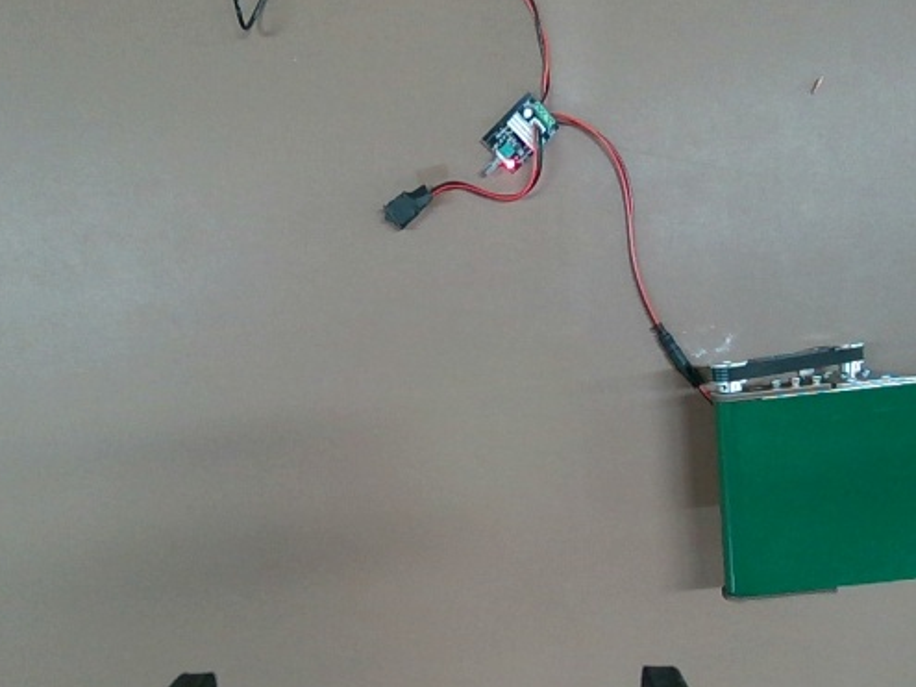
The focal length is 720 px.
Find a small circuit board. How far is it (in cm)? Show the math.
Location: (530, 124)
Endpoints: (485, 168), (545, 108)
Size in the image = sqrt((545 - 485)**2 + (168 - 108)**2) = 85 px
Physical size ~ 6.2 cm
Depth = focal length * physical size / size in the image = 720 * 6.2 / 85 = 52.5 cm
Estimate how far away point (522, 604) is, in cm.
61.2
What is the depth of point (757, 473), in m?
0.518
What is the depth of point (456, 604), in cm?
61.3
